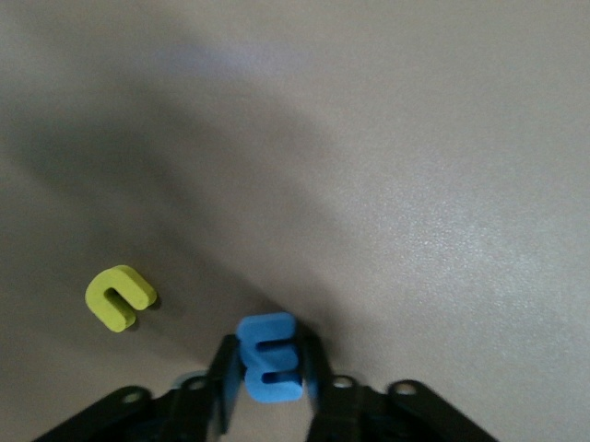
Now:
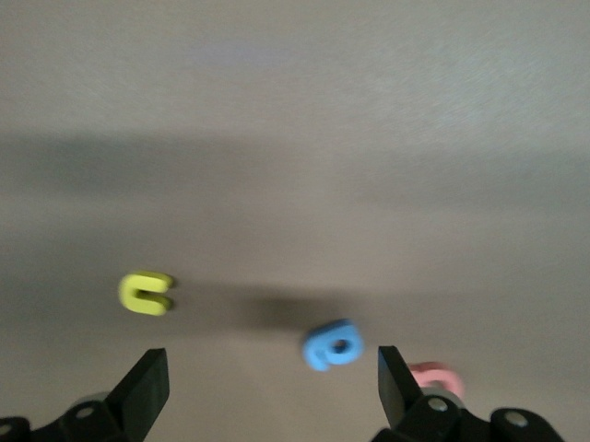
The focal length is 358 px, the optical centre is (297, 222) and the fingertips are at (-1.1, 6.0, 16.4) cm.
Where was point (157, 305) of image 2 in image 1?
[117, 314]
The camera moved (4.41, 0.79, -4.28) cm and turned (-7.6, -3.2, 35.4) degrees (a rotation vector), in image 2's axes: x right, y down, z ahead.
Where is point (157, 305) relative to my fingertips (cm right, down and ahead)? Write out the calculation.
Same point in image 1: (117, 314)
Lens distortion: small
Corrected for the turn = (117, 314) rotated by (7.6, 3.2, -35.4) degrees = (214, 342)
Shift in x = 214 - 157 = 57 px
Pixels from centre = 214 - 297 = -83 px
Depth = (focal length · move right - pixels from centre · move ahead) / shift = (358 · 4.41 - (-83) · (-4.28)) / 57 = (1578.78 - 355.24) / 57 = 1223.54 / 57 = 21.5 cm
Right of the camera = (x - centre x) · depth / focal length = (157 - 297) · 21.5 / 358 = -8.4 cm
Down from the camera = (y - centre y) · depth / focal length = (305 - 222) · 21.5 / 358 = 5.0 cm
From the fingertips = (right, down, depth) - fingertips = (-8.4, 5.0, 21.5) - (-1.1, 6.0, 16.4) = (-7.3, -1.0, 5.1) cm
Between the fingers? no
